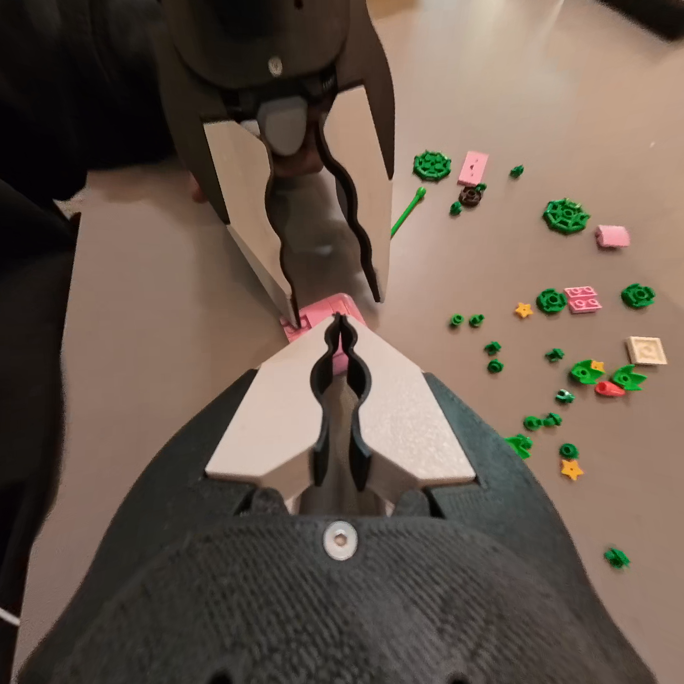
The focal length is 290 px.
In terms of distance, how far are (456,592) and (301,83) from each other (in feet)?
0.589

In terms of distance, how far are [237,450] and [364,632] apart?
4.3cm

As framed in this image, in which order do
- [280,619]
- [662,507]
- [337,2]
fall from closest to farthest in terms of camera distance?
[280,619] → [337,2] → [662,507]

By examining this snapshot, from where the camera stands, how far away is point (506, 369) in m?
0.171

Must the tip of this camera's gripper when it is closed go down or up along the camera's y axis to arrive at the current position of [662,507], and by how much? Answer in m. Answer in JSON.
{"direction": "down", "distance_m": 0.098}

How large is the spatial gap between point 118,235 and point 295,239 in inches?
5.20

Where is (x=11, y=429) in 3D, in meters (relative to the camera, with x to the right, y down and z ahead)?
(-0.170, 0.045, 0.148)

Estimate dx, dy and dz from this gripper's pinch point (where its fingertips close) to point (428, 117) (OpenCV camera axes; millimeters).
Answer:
(74, -178, 94)

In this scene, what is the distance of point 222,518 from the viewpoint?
56 mm

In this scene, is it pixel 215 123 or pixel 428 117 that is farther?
pixel 428 117

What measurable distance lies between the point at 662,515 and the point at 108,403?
304 mm

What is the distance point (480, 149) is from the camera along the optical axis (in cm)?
23.2

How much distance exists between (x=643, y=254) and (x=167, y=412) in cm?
32.4

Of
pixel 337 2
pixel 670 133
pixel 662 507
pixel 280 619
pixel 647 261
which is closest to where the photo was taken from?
pixel 280 619

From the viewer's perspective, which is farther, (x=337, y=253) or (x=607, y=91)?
(x=607, y=91)

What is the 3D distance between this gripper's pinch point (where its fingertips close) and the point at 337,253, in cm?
6.9

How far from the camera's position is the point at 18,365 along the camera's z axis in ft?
0.524

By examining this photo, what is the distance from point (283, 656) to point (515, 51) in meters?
0.432

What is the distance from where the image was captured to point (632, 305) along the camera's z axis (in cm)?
18.0

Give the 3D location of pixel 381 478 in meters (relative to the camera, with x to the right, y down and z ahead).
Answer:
(0.010, 0.034, 0.071)

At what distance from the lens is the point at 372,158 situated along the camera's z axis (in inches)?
5.59

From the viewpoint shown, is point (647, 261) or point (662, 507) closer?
point (662, 507)

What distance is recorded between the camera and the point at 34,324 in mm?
174

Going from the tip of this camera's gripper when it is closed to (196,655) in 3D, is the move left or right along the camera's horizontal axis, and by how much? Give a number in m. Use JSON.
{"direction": "left", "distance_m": 0.019}

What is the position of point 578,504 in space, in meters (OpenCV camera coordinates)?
(0.120, 0.083, 0.146)

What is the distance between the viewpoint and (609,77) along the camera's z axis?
0.845 ft

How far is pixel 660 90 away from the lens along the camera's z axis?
250 millimetres
